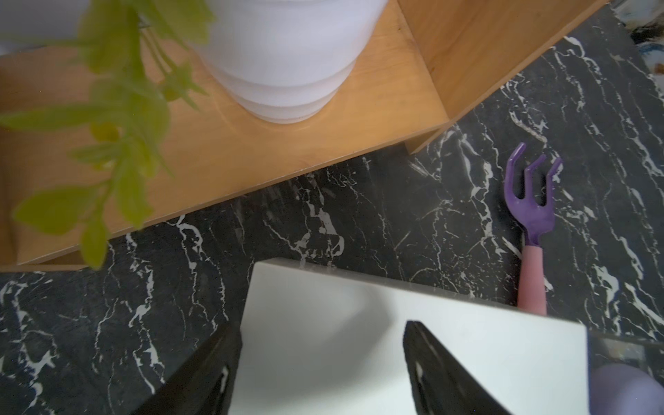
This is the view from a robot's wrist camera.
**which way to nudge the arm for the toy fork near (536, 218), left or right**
It's right for the toy fork near (536, 218).

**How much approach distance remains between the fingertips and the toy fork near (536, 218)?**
About 186 mm, forward only.

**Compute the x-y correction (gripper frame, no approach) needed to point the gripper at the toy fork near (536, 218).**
Go 263 mm to the right and 57 mm down.

